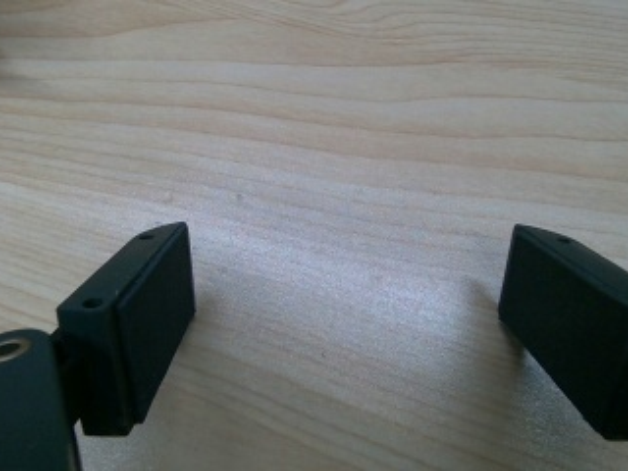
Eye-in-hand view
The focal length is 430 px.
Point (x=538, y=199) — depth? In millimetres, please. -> 116 mm from the camera.
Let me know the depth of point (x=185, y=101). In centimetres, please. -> Estimated at 13.3 cm.
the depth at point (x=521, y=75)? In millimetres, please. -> Somewhere near 138 mm.
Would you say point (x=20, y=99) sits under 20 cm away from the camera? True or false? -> True
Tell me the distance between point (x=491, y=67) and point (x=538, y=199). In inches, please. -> The distance is about 2.0 in.
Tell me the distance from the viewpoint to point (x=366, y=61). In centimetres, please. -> 14.1 cm.
